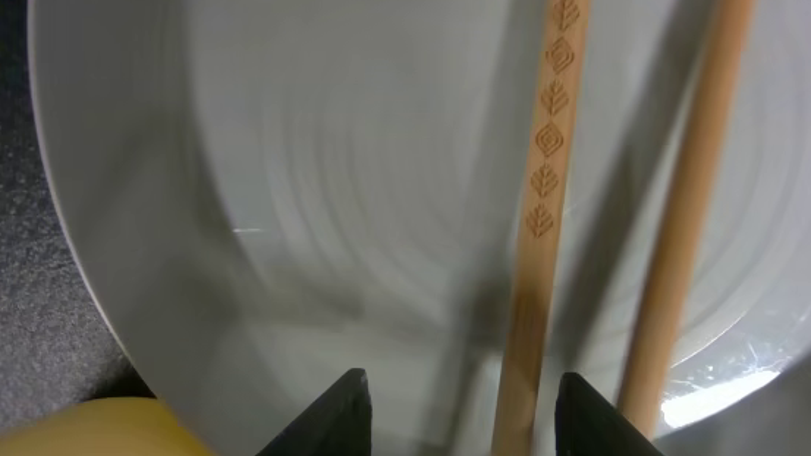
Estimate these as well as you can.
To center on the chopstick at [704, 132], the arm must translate right.
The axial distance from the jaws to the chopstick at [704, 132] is 20 millimetres.
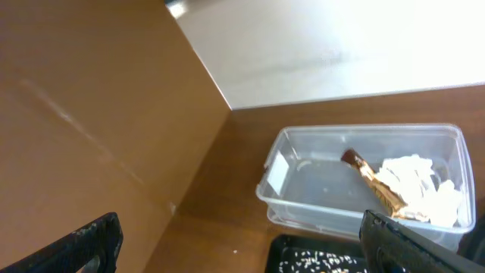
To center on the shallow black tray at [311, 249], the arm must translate right.
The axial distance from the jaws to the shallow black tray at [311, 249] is 248 millimetres.
